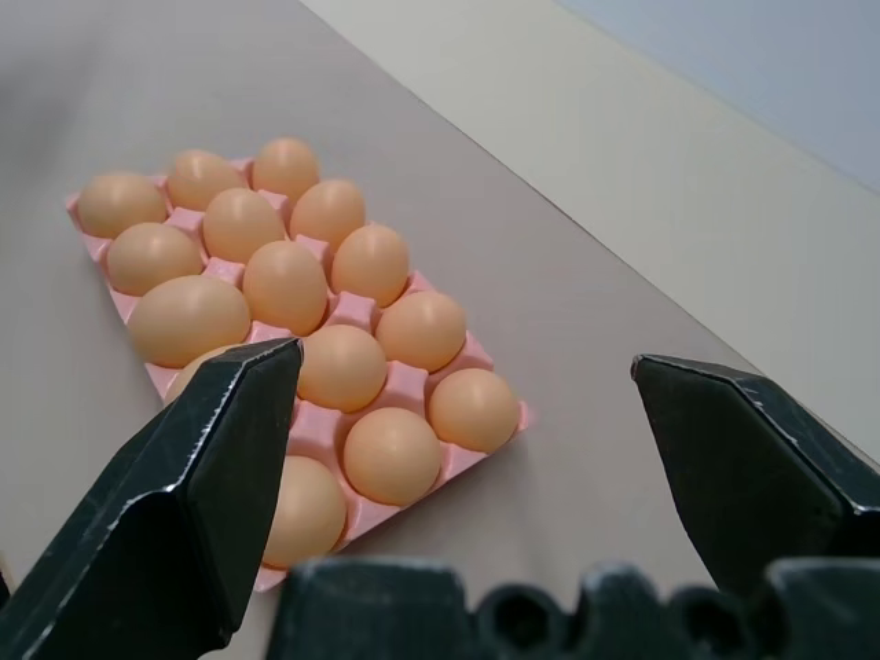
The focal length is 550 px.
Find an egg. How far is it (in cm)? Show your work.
Pixel: (194, 315)
Endpoints: (132, 342), (241, 295)
Apparent size = √((241 − 132)² + (342 − 295)²) = 119 px
True size ≈ 4.7 cm
Distance = focal length × true size / apparent size = 550 × 4.7 / 119 = 21.7 cm
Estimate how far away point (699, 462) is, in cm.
8.1
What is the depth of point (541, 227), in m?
0.387
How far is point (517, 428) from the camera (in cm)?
24.2
